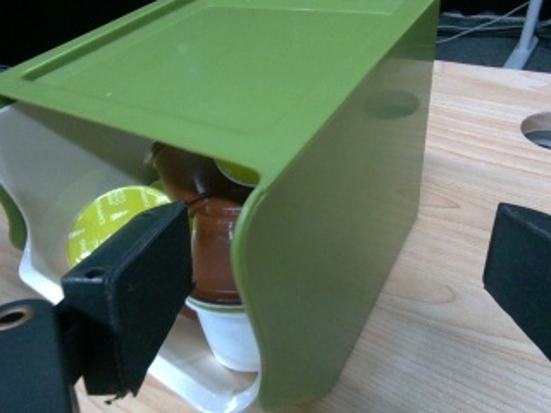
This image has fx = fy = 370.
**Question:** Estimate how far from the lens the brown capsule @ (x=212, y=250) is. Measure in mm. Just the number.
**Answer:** 130

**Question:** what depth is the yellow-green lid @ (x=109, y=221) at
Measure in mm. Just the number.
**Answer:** 184

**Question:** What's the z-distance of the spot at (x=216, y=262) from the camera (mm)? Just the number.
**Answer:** 128

